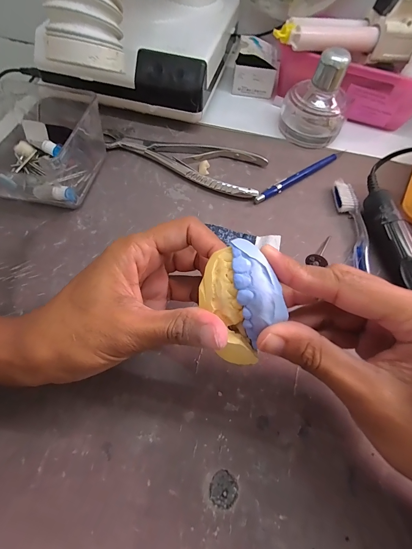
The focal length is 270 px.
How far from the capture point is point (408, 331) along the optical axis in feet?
0.39

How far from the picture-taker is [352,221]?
0.27m

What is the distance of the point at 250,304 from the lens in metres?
0.14

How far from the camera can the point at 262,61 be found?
1.096 ft

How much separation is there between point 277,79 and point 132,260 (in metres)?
0.34

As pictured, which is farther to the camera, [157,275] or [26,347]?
[157,275]

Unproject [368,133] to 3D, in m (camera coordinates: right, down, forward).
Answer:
(0.213, -0.185, 0.356)

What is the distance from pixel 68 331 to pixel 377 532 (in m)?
0.21

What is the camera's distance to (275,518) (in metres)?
0.16

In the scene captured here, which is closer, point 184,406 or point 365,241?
point 184,406

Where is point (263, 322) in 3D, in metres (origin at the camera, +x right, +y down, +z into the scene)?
(0.029, 0.024, 0.138)

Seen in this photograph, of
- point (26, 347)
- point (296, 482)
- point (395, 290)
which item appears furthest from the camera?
point (296, 482)

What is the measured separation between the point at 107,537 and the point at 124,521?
0.035ft

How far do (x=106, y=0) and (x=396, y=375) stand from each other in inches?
12.47

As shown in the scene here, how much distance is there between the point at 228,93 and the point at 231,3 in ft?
0.33

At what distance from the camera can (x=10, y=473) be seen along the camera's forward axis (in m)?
0.16

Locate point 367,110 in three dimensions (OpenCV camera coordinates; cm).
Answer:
(19.9, -20.2, 33.4)

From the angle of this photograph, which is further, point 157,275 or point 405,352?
point 157,275

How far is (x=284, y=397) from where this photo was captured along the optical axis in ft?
0.63

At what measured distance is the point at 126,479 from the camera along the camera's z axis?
0.544 ft

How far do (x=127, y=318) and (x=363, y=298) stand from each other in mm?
115

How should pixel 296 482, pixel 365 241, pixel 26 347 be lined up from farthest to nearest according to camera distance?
1. pixel 365 241
2. pixel 296 482
3. pixel 26 347

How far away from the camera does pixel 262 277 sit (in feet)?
0.45
